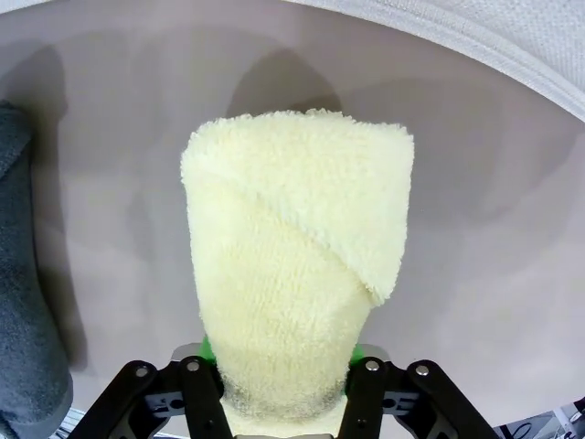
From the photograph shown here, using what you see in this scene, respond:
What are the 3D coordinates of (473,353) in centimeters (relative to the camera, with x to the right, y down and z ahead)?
(12.9, 9.1, 20.4)

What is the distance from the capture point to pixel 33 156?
0.420ft

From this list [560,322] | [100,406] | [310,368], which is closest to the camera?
[100,406]

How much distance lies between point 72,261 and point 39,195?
4.1cm

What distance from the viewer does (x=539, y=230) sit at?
6.32 inches

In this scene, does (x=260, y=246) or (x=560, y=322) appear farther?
(x=560, y=322)

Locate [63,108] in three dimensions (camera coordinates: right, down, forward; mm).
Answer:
(-105, -54, 120)

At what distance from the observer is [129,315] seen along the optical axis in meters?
0.172

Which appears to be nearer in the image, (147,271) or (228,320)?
(228,320)

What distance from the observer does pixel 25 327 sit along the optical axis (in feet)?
0.414

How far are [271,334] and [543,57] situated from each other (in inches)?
6.76

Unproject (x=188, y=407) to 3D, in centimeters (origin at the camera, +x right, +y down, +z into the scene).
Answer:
(-2.9, 5.0, 7.9)

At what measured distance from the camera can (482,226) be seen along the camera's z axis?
0.515 feet

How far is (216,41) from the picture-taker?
4.52 inches

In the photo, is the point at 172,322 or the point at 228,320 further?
the point at 172,322

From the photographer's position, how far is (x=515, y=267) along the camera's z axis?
17.1cm

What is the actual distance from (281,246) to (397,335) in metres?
0.134

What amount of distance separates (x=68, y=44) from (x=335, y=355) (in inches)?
6.55

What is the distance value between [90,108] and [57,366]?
5.83 inches

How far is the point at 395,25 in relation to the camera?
11.5 cm

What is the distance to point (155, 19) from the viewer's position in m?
0.108

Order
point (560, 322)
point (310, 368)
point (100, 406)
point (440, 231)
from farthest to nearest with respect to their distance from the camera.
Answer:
point (560, 322) → point (440, 231) → point (310, 368) → point (100, 406)

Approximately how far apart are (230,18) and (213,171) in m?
0.070
